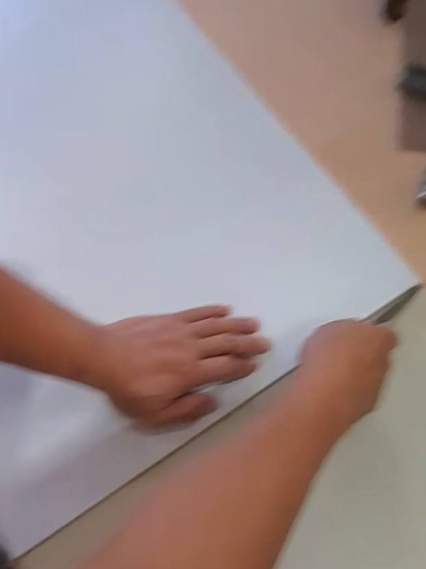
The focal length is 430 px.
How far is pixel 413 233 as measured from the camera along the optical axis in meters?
0.536

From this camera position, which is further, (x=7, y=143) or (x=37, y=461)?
(x=7, y=143)

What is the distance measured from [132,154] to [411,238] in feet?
1.837

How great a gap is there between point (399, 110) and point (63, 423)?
1.911 feet

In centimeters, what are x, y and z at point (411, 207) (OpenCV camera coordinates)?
(24.7, -9.5, 53.0)

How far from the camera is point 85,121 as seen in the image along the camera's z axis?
818 millimetres

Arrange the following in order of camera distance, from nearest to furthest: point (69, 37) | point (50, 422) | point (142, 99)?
point (50, 422)
point (69, 37)
point (142, 99)

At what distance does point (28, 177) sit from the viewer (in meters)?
0.903

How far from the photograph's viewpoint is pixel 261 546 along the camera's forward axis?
0.247 metres

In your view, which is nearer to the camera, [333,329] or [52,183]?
[333,329]

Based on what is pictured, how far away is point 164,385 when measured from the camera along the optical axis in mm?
378

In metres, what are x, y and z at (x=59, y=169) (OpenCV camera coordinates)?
(-0.309, -0.231, 0.893)

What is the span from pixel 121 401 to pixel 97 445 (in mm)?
54

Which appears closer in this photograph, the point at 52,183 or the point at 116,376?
the point at 116,376

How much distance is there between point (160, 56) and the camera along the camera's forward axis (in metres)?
0.703

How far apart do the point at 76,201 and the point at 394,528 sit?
2.715 feet

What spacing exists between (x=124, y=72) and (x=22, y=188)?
343 millimetres

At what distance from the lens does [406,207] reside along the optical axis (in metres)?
0.533

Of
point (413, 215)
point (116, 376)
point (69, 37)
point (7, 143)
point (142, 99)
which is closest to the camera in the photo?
point (116, 376)

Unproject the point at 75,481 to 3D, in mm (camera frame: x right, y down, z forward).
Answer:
(-123, 178, 388)

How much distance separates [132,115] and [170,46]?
14.9 centimetres

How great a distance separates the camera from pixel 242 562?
23.5cm

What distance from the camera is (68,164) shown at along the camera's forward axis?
2.913 ft
